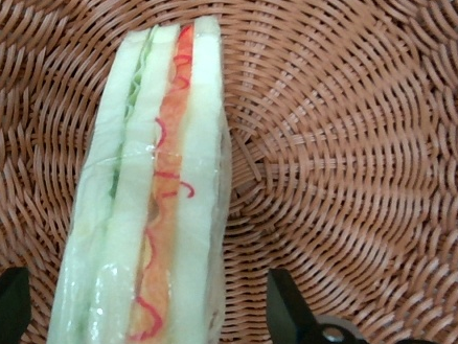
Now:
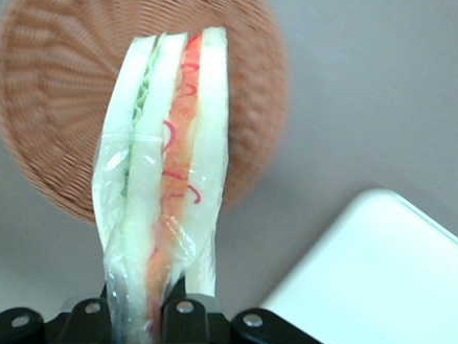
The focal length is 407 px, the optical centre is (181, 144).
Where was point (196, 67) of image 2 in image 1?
moved
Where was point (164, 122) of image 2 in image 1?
moved
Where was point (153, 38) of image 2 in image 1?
moved
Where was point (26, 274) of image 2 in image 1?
out of view
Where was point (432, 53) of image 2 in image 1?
out of view
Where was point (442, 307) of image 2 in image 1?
out of view
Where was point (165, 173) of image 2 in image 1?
moved
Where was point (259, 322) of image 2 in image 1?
on the gripper
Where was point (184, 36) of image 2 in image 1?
moved
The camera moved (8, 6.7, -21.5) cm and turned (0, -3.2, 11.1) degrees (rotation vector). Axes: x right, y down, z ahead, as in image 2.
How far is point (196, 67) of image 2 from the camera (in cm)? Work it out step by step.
Same point in image 1: it moved, so can't triangulate
Depth ≈ 18.0 cm
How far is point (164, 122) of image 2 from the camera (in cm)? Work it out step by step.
Same point in image 1: it moved, so can't triangulate
Depth ≈ 16.2 cm
